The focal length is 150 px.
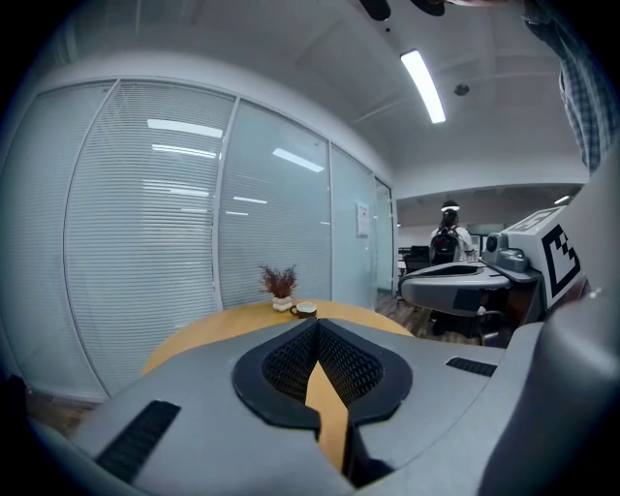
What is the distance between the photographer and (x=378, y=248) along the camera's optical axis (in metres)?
2.297

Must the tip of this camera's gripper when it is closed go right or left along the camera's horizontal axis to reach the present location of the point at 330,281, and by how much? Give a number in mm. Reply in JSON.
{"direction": "right", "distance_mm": 182}

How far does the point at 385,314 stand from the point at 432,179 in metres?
2.579

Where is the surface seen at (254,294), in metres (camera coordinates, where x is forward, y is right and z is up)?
(0.969, -0.413, -0.337)

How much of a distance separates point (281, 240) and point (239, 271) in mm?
386

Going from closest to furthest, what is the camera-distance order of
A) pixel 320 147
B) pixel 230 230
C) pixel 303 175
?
pixel 230 230
pixel 303 175
pixel 320 147

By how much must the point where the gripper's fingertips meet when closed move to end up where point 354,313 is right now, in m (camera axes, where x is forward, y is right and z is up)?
(0.607, 0.211, -0.300)

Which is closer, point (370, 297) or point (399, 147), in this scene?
point (370, 297)

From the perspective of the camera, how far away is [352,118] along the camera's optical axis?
1.798m

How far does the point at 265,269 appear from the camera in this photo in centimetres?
75.5

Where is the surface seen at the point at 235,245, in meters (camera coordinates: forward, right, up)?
(0.893, -0.503, 0.007)

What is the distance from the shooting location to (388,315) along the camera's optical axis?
2028 millimetres

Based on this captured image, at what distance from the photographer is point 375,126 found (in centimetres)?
222.8

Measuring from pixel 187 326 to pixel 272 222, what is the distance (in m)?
0.840

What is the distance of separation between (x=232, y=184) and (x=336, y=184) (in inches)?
42.85

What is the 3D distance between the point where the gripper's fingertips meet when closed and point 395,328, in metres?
0.611

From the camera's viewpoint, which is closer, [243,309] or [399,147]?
[243,309]

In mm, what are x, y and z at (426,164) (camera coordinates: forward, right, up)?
(2189, 2220, 1607)

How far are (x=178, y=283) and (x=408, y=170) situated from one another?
12.270ft

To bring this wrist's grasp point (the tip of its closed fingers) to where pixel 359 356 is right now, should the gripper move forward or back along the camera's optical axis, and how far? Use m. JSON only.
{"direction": "back", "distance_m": 0.045}

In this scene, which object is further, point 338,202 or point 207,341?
point 338,202

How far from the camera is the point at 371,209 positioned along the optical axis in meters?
2.088

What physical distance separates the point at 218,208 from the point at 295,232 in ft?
2.010

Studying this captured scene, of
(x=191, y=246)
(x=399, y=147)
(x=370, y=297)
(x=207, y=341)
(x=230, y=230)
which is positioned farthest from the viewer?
(x=399, y=147)

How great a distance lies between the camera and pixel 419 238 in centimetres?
361.2

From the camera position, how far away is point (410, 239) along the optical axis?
384.1cm

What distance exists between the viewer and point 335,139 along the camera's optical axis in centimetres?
154.0
